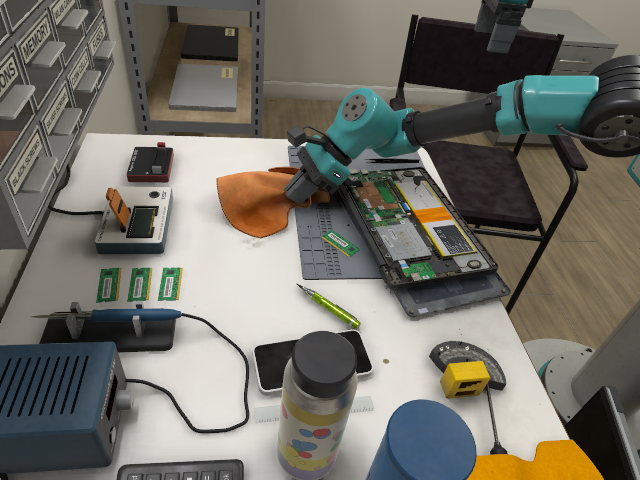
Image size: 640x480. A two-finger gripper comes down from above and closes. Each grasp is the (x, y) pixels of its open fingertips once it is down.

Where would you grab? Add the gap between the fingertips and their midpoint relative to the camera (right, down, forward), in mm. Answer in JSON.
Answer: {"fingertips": [[127, 163], [174, 166]], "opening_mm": 90, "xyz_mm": [-335, -148, 957]}

